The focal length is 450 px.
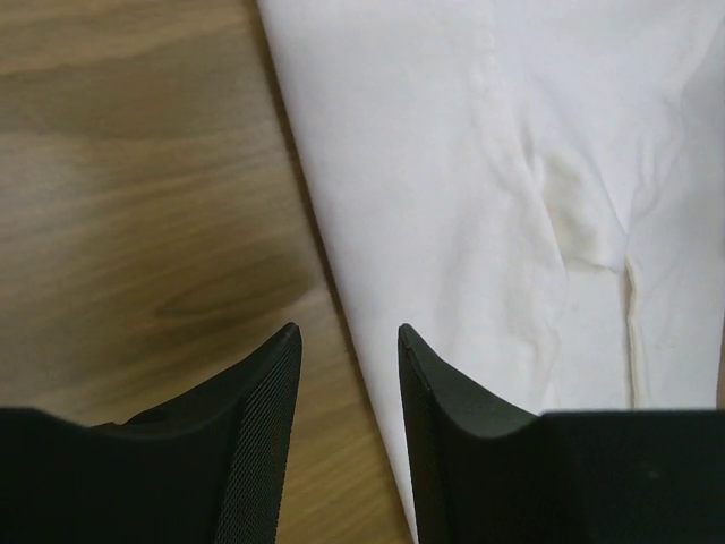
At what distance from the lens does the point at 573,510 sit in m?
0.030

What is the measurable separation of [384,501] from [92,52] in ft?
0.711

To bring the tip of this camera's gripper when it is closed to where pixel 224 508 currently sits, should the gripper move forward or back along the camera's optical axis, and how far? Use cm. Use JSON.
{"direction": "back", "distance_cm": 7.9}

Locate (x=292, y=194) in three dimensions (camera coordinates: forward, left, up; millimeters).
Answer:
(161, 26, 30)

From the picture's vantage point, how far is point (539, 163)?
213 millimetres

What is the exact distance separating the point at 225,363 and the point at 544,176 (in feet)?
0.555

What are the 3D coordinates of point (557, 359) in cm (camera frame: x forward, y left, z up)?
(25.3, -11.0, -4.7)

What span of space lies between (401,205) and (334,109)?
4.7 centimetres

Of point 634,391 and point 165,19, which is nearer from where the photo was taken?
point 165,19

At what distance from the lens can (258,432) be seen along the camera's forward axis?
8.9cm

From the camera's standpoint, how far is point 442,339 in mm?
210

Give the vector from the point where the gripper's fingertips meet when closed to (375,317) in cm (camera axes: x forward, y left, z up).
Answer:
(3.5, -1.1, 0.2)

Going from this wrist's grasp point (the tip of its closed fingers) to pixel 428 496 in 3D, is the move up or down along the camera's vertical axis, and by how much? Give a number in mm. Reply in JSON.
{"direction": "down", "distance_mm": 18}

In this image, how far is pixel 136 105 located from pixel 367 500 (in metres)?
0.192

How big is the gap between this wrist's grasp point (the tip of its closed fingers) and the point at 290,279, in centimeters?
3.4

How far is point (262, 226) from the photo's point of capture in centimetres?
15.9

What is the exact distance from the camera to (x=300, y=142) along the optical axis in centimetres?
15.6

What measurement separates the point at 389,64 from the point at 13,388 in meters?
0.167

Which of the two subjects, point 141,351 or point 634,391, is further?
point 634,391

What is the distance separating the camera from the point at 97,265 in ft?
0.454

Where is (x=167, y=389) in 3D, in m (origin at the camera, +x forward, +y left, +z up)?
(0.156, 0.070, -0.040)

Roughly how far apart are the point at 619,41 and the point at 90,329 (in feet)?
0.869

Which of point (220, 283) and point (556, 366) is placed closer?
point (220, 283)

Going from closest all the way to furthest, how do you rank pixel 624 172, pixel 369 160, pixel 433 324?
pixel 369 160 < pixel 433 324 < pixel 624 172

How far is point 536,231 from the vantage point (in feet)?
0.728

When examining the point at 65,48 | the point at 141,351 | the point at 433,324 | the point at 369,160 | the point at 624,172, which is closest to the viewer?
the point at 65,48

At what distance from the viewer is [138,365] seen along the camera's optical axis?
150 millimetres
